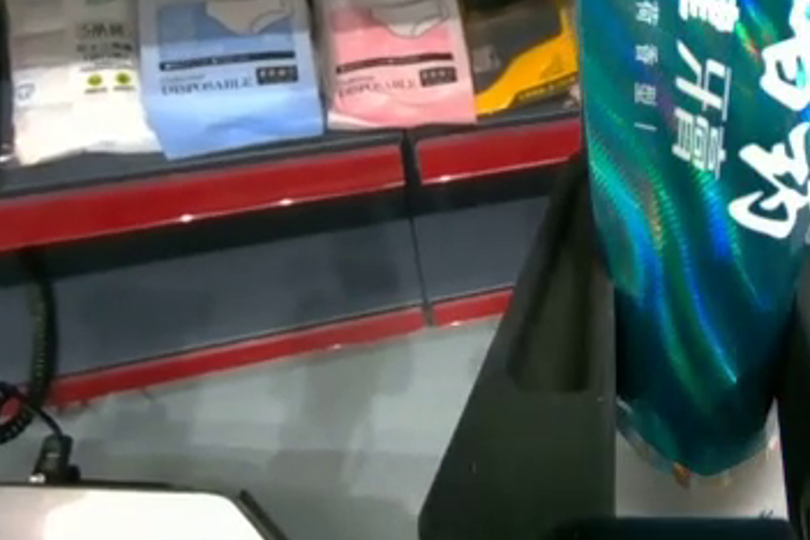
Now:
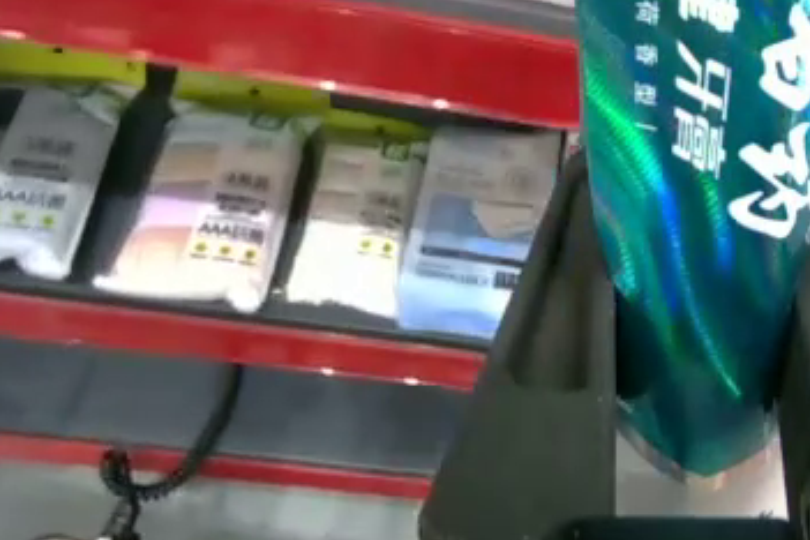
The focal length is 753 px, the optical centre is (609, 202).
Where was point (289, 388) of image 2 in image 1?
[115, 291]
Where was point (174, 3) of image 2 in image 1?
out of view
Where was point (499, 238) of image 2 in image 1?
[249, 34]
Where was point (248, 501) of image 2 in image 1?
[115, 413]
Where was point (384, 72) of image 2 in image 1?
out of view
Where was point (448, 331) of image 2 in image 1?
[225, 146]
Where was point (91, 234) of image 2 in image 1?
out of view
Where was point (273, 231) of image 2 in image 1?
out of view
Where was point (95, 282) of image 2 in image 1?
out of view
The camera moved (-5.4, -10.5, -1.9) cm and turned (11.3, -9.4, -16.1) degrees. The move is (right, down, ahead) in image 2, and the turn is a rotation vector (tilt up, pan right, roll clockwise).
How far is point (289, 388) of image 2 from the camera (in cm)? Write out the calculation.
Same point in image 1: (115, 291)
Lens distortion: small
Corrected for the turn = (115, 291) rotated by (-11.3, 9.4, 16.1) degrees = (241, 313)
Parallax in y = 313 - 388 = -75 px
Pixels from centre = 313 - 202 = 111 px
Depth = (focal length · move down - pixels from centre · move ahead) / parallax = (753 · (-10.5) - 111 · (-1.9)) / (-75) = (-7906.5 - (-210.9)) / (-75) = -7695.6 / (-75) = 102.6 cm
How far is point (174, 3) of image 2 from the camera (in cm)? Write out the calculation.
Same point in image 1: out of view, so can't triangulate
Depth by eye ≈ 29.8 cm
